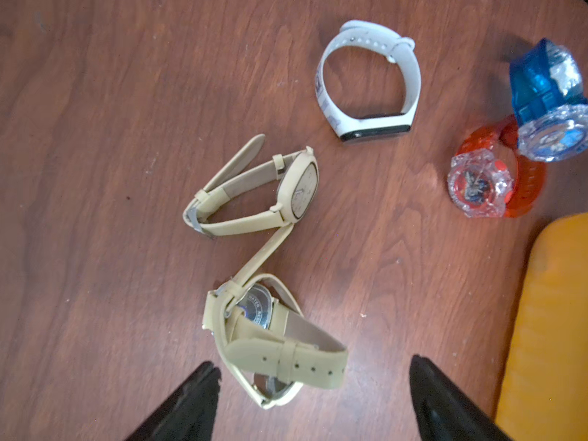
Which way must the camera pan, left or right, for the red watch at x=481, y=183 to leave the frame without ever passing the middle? left
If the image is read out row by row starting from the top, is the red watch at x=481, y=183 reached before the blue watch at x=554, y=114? no
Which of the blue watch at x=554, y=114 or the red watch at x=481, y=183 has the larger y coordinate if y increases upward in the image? the blue watch
